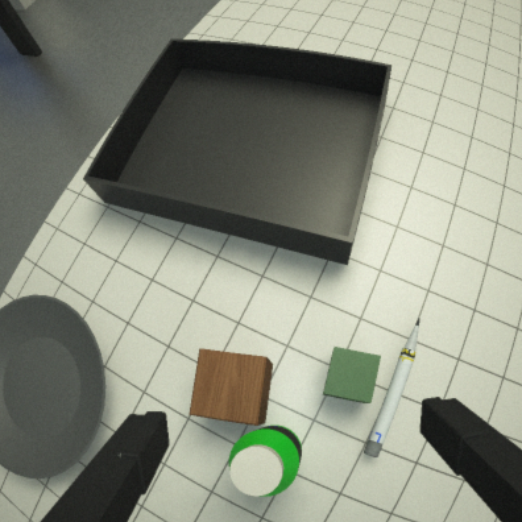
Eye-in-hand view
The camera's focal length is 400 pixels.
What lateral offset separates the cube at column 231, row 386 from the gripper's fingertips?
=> left by 37 mm
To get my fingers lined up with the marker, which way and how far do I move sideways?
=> right by 94 mm
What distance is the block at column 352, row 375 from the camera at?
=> 290 mm
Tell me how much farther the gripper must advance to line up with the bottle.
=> 64 mm
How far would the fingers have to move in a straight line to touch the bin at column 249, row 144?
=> 341 mm
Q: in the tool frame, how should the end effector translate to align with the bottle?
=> left by 12 mm, down by 52 mm
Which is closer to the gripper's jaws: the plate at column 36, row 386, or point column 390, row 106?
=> the plate
